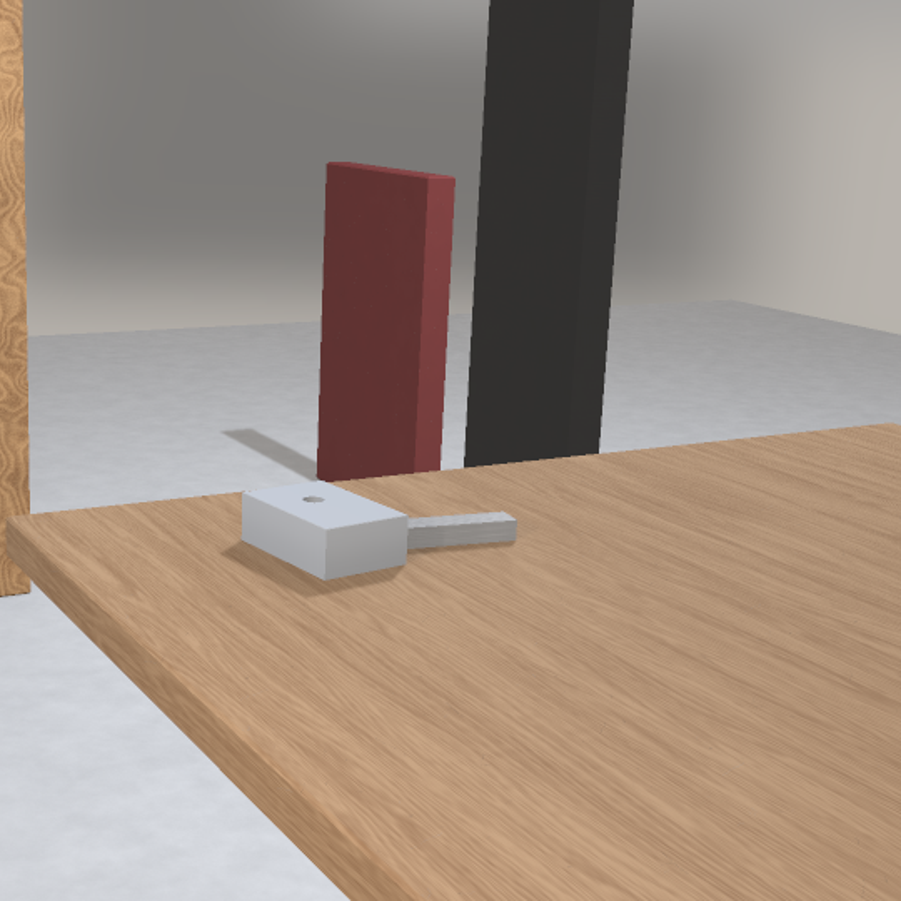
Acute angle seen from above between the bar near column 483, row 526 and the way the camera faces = 65 deg
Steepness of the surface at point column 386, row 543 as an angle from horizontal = 90 deg
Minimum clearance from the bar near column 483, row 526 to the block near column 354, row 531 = 0.004 m
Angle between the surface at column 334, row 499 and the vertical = 90 deg
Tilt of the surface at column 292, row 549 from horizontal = 90 deg
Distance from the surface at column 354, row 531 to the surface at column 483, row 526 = 0.115 m
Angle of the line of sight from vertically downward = 76 deg
